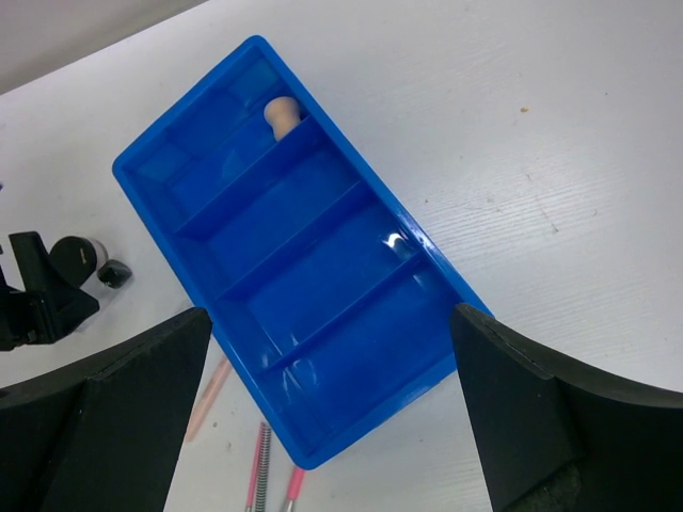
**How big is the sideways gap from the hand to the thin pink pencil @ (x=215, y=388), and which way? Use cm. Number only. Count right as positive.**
-13.1

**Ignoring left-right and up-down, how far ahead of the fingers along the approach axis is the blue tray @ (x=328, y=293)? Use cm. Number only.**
16.7

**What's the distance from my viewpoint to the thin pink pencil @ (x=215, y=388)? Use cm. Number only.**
44.8

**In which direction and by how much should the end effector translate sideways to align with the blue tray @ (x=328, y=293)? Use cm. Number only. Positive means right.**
-1.0

